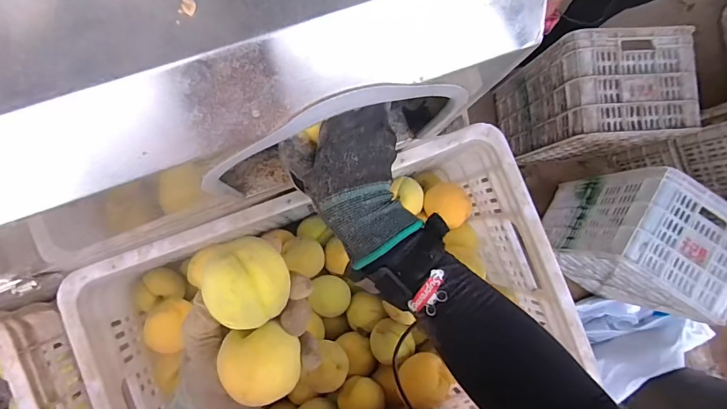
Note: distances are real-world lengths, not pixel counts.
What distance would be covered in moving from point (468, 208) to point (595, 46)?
0.772 m

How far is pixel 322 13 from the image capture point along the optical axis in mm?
200

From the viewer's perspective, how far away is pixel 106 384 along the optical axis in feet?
1.507

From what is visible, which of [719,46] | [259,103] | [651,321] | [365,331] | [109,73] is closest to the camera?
[109,73]

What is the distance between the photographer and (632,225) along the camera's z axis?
1.123 metres

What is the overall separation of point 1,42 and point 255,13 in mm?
111

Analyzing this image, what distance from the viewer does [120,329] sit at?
0.527 metres

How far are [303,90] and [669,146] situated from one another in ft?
5.368

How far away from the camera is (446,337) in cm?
33.8

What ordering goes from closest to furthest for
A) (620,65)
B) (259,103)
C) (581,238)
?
1. (259,103)
2. (620,65)
3. (581,238)

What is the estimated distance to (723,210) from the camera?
1.135m

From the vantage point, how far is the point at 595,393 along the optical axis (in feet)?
1.032

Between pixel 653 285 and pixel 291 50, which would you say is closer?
pixel 291 50

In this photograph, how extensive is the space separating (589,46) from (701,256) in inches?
25.17

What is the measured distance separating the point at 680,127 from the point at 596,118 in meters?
0.248

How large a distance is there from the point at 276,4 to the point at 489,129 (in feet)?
1.238

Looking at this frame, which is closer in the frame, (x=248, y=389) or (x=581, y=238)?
(x=248, y=389)

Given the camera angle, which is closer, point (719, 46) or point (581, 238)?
point (581, 238)

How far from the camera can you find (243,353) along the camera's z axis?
1.022 ft

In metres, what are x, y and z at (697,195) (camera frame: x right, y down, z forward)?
(0.880, -0.024, 1.117)

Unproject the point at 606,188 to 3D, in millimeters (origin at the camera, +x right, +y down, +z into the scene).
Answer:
(756, -49, 1320)

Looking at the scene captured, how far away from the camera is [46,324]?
0.530m

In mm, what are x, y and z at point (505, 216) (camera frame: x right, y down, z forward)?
(190, 17, 567)
